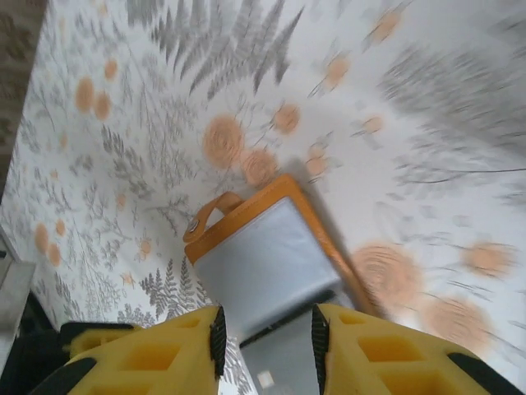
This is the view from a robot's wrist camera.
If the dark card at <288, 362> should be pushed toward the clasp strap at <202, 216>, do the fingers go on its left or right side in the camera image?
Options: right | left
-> right
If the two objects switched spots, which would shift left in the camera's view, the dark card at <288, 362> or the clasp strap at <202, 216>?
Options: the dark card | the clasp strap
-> the dark card
